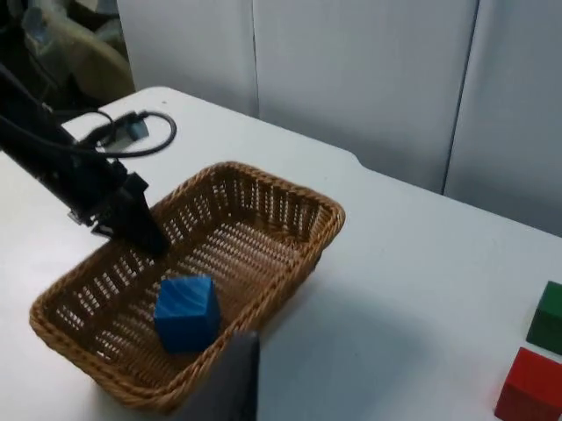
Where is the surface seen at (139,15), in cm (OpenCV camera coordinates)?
(-30.6, -45.9, 117.5)

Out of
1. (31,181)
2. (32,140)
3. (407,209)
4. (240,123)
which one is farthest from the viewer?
(240,123)

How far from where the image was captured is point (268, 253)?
64.1 cm

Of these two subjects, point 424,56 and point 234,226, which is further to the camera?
point 424,56

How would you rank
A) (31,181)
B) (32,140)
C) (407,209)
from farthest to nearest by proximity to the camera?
(31,181)
(407,209)
(32,140)

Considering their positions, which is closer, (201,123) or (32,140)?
(32,140)

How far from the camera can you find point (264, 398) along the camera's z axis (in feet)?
1.70

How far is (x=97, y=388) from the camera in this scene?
1.740 ft

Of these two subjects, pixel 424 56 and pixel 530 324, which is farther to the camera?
pixel 424 56

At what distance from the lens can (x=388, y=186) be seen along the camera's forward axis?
32.27 inches

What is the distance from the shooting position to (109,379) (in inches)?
17.10

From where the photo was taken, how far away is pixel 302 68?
942mm

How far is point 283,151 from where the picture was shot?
2.992ft

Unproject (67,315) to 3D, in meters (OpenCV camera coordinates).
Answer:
(-0.206, 0.087, 0.522)

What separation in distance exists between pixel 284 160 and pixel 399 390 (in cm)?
46.6

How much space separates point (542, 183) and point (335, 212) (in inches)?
14.29

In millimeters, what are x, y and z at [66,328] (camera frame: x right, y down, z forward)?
(-205, 99, 519)

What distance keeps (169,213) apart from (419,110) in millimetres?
434

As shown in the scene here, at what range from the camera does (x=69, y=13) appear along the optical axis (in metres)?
2.00

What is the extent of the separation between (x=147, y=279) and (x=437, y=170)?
49.7 cm

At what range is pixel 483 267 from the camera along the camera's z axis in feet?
2.19

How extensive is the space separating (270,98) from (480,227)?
48.4cm

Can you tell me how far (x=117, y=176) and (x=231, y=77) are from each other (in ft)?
2.04
